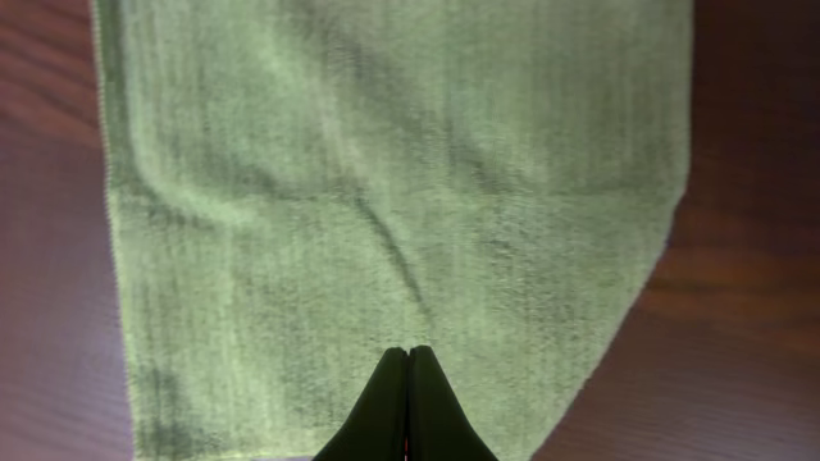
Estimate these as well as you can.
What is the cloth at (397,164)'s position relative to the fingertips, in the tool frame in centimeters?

0.5 to the left; 1.1 up; 14.1 forward

